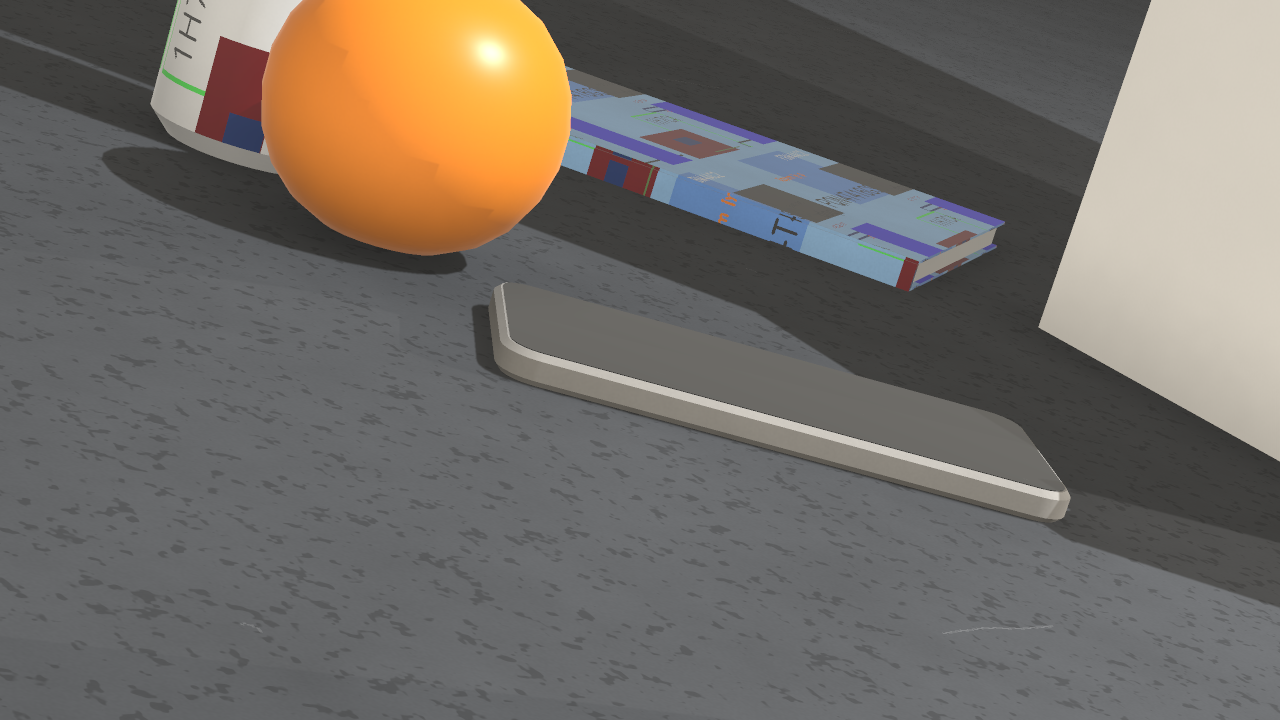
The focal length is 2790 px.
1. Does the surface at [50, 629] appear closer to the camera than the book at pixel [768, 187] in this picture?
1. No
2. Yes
2.
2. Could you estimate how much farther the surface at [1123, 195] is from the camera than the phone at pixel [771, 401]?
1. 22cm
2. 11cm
1.
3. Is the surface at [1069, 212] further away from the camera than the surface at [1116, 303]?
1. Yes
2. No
1.
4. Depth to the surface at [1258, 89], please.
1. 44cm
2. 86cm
2.
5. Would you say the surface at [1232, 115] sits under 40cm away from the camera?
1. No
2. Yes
1.
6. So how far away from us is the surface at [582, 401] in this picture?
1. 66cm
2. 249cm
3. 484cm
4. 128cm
1.
